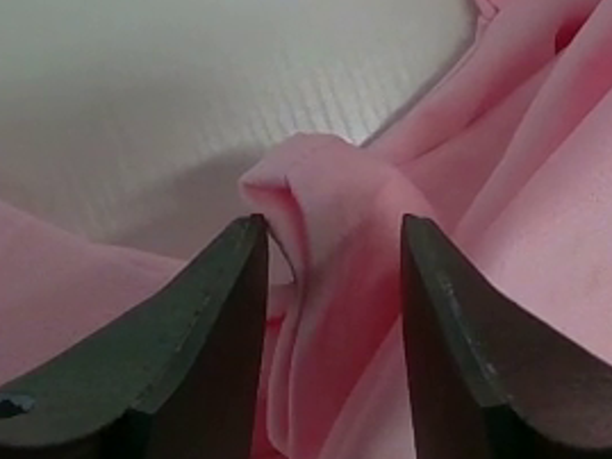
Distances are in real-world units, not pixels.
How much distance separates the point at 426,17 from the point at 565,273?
0.083 meters

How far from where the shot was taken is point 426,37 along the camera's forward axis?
0.682 ft

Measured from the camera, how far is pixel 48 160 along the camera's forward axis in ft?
0.645

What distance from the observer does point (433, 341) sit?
9.9cm

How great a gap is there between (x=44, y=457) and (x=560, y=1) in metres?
0.187

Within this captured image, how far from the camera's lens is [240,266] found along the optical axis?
0.396 ft

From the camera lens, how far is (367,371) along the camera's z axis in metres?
0.157

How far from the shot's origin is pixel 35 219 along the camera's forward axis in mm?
196

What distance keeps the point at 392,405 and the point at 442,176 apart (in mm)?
64

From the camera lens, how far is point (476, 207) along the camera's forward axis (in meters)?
0.161

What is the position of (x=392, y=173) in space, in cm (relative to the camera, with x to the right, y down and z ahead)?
(1.6, -1.1, 16.8)

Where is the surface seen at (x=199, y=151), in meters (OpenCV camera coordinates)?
(-0.024, -0.018, 0.201)

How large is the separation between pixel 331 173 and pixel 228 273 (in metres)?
0.052

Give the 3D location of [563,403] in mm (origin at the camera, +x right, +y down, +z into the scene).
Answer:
(22, 14, 76)

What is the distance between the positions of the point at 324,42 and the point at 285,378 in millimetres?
80

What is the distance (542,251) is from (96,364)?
8.4cm

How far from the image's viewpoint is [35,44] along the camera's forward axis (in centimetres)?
19.6

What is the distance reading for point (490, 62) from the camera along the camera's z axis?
203 millimetres
